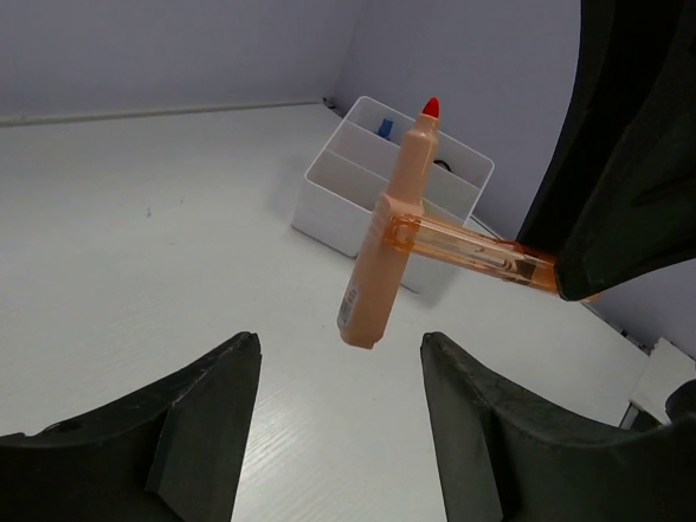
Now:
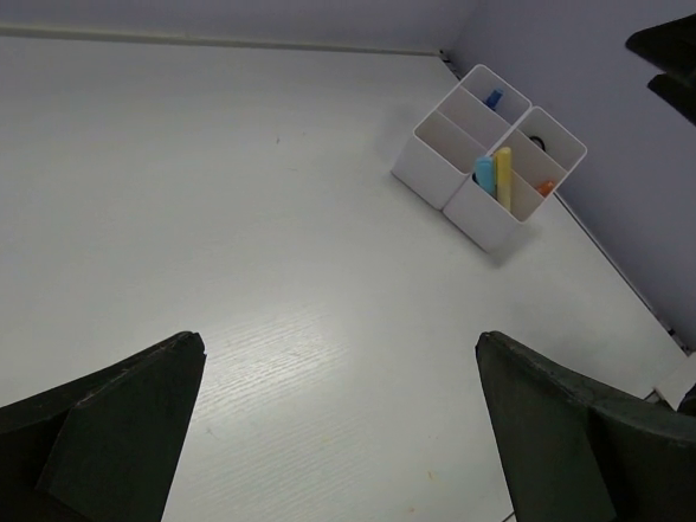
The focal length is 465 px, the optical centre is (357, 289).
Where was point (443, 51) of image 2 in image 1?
[326, 98]
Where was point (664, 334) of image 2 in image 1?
[621, 339]
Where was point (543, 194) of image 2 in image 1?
[461, 218]
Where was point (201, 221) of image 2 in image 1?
[48, 330]
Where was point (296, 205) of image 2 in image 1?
[179, 284]
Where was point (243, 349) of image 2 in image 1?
hidden
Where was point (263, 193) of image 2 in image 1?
[133, 278]
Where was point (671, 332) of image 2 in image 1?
[624, 333]
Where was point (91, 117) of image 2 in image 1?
out of view
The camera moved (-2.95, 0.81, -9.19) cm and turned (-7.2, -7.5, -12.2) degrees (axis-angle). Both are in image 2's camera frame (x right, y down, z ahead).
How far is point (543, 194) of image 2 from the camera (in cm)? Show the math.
Match in image 1: (461, 218)
Lens distortion: small
Corrected for the turn = (461, 218) rotated by (7.2, 7.5, 12.2) degrees = (551, 185)
Parallax in y = 185 − 194 = -9 px, too small to triangulate
Depth ≈ 62.0 cm
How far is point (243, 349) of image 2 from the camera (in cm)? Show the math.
Match in image 1: hidden, so can't triangulate
Depth ≈ 42.5 cm
